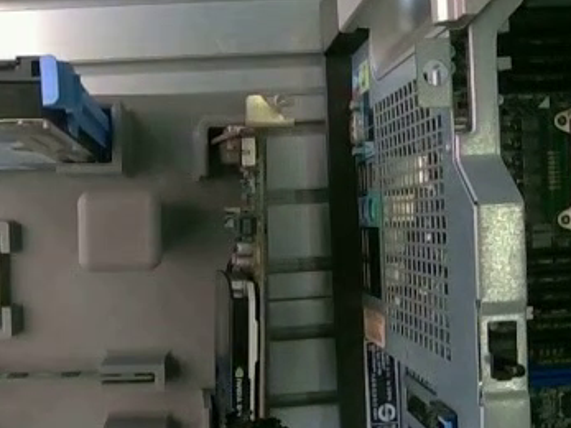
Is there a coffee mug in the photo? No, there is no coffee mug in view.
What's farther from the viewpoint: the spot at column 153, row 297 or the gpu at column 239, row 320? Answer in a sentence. The spot at column 153, row 297 is the more distant one.
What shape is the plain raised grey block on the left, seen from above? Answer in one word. Square
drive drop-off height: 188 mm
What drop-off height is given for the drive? The drop-off height given for the drive is 188 mm.
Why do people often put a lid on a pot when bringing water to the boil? A lid keeps heat in, so the water boils sooner.
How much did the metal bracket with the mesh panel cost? Can't tell from the photo.
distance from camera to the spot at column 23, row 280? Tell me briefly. Roughly 35.3cm.
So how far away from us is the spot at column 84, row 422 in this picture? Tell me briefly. 35.6cm or so.
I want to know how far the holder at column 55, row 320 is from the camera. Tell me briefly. Looks like 35.6cm.
